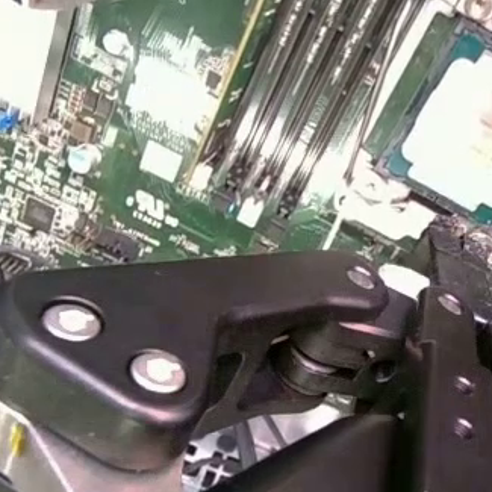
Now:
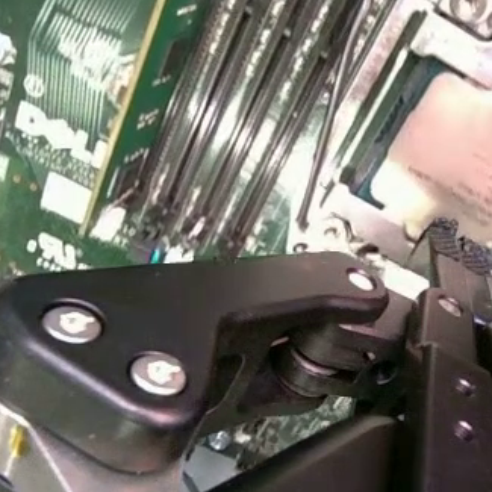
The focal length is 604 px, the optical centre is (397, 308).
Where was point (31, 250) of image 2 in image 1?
[129, 204]
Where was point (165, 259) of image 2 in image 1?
[242, 207]
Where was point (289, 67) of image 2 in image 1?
[340, 55]
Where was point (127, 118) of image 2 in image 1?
[226, 93]
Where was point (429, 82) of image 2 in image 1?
[447, 66]
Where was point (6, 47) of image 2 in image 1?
[124, 42]
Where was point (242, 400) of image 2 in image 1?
on the gripper
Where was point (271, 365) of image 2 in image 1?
on the gripper
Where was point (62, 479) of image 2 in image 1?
on the gripper
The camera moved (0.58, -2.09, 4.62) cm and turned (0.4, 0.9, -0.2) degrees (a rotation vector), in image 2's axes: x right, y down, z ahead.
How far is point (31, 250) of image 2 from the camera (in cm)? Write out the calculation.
In image 1: (129, 204)
Lens distortion: too large to triangulate
Depth by eye ≈ 18.4 cm
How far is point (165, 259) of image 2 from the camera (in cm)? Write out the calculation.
In image 1: (242, 207)
Lens distortion: small
Without the rotation = (242, 207) rotated by (-0.4, -0.9, 0.2) degrees = (232, 210)
Disparity in x = 232 − 165 = 67 px
Pixels from centre = 232 − 397 = -165 px
Depth = (focal length × move right − pixels from centre × move ahead) / disparity = (604 × 0.58 − (-165) × 4.62) / 67 = (350.32 − (-762.3)) / 67 = 1112.62 / 67 = 16.6 cm
